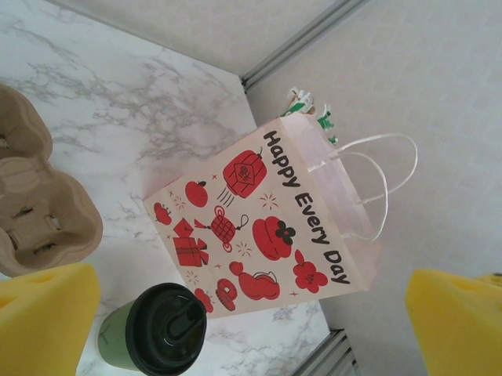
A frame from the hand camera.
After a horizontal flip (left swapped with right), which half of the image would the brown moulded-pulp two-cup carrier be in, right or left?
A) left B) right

B

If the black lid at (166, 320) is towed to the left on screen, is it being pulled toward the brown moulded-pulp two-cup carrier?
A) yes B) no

A

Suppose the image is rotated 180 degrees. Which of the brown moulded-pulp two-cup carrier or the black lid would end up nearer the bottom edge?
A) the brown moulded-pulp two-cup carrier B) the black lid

A

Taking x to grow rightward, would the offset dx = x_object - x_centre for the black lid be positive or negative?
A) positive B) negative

B

